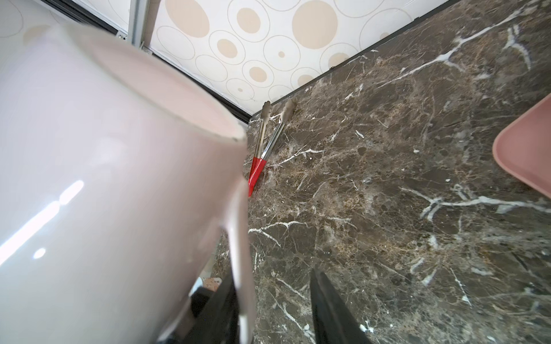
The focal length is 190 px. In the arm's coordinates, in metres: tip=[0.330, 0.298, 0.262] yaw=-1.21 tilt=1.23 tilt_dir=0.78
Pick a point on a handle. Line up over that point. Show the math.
Handle: at (241, 253)
Spot straight below the gripper: (428, 292)
Error right in the picture ≈ 0.011 m (measured in the arm's xy plane; from this camera angle, the point appears left of the landing spot)
Error up in the picture ≈ 0.007 m
Picture right, in the arm's axes = (cos(yaw), sin(yaw)) = (cos(-1.21), sin(-1.21)) = (0.353, -0.936)
Picture up, in the arm's axes = (-sin(yaw), cos(yaw)) = (0.936, 0.353)
Move = error right × picture right + error up × picture up = 0.011 × (0.353, -0.936) + 0.007 × (0.936, 0.353) = (0.010, -0.008) m
Goal = tip + move = (0.330, 0.298) + (0.010, -0.008) = (0.340, 0.290) m
Length of the move = √(0.010² + (-0.008)²) = 0.013 m
Already lined up (within 0.02 m)? 0.013 < 0.02, so yes
